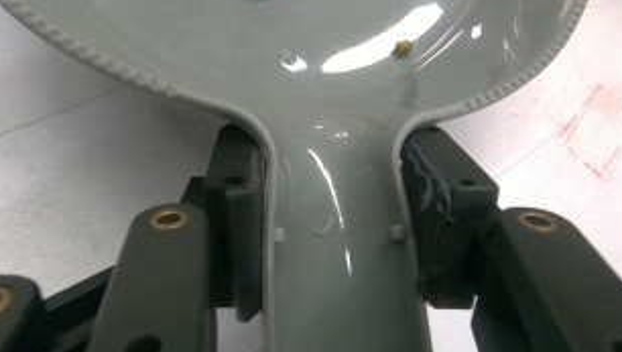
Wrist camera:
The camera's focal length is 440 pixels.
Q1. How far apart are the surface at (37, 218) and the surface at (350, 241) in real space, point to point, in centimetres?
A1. roughly 9.1 centimetres

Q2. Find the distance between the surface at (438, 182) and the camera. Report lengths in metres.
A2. roughly 0.081 metres

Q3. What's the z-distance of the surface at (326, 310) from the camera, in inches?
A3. roughly 3.2 inches

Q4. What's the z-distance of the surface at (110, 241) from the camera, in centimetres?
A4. roughly 12.3 centimetres

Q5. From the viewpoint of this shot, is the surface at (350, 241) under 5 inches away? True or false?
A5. true

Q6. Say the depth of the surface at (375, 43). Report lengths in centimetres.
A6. roughly 12.4 centimetres

